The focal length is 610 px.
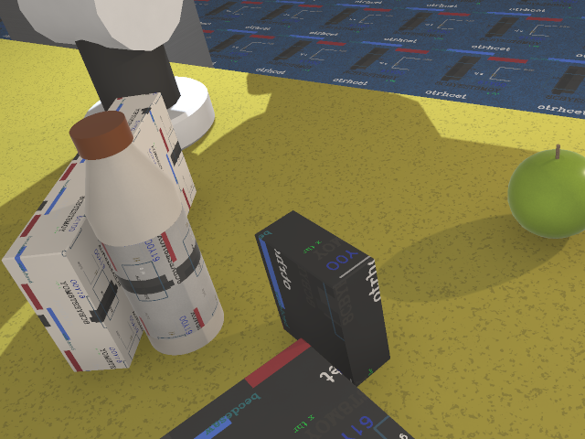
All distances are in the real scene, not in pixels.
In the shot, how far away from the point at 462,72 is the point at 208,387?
1.985m

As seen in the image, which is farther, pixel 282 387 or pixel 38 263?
pixel 38 263

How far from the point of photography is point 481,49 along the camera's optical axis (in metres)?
2.263

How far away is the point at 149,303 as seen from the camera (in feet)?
1.238

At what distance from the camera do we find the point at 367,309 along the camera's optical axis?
33.1 centimetres

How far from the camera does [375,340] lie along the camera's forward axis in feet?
1.139

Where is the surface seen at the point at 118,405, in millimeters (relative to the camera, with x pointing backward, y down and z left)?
(-382, 114, 107)

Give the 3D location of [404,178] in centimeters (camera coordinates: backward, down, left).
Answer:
(-51.2, -3.4, -9.5)

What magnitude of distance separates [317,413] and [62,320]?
0.183 m

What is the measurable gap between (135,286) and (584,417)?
10.24 inches

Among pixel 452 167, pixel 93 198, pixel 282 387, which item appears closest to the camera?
pixel 282 387

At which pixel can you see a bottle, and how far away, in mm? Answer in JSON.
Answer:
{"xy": [146, 237], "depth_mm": 349}

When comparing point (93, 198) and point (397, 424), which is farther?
point (93, 198)

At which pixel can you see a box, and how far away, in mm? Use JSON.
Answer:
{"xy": [326, 294], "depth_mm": 316}

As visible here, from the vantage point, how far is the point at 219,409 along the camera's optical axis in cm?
29.7

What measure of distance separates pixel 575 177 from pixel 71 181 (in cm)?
32.7

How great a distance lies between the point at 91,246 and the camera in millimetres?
375

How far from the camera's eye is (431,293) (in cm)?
40.1

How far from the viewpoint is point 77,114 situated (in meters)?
0.758
